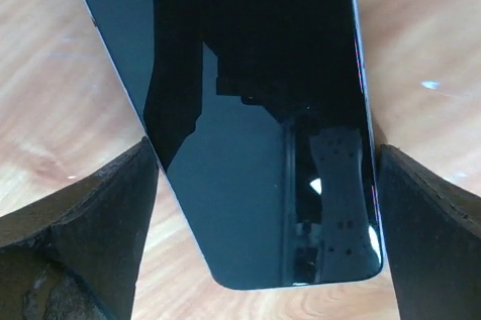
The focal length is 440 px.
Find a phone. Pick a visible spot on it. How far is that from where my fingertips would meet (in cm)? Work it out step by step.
Where the fingertips would meet: at (268, 151), depth ~ 14.9 cm
Phone: at (242, 55), depth ~ 12.4 cm
Ahead = object depth - fingertip depth = 12.4 - 14.9 = -2.5 cm
Right of the fingertips ~ -0.7 cm
Down from the fingertips ~ -3.0 cm
Straight-line distance = sqrt(ahead**2 + right**2 + down**2) = sqrt((-2.5)**2 + (-0.7)**2 + (-3.0)**2) = 4.0 cm
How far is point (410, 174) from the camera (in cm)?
11.4
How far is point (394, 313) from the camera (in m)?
0.198
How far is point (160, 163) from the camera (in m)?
0.148
